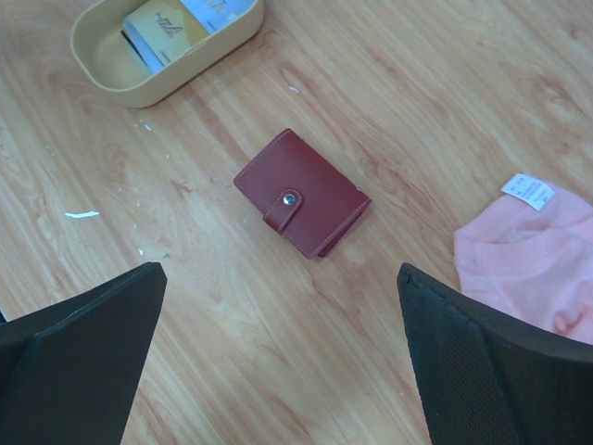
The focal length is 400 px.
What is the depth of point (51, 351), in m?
0.08
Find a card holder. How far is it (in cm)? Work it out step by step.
Pixel: (310, 203)
Edges: (256, 156), (344, 233)
Apparent size = √((344 - 256)² + (233 - 156)²) = 117 px
Physical size ≈ 10.7 cm
Distance = focal length · physical size / apparent size = 400 · 10.7 / 117 = 36.6 cm
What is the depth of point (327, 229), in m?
0.35
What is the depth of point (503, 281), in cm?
34.3
